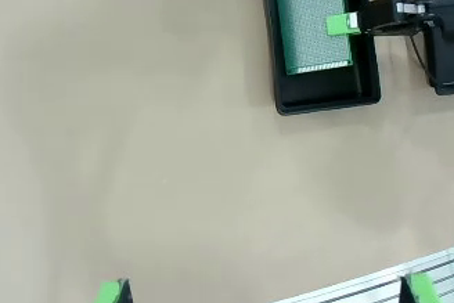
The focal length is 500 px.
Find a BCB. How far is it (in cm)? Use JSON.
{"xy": [310, 21], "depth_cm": 56.4}
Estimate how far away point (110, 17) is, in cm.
51.4
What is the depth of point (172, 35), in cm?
53.9
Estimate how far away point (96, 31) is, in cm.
50.9
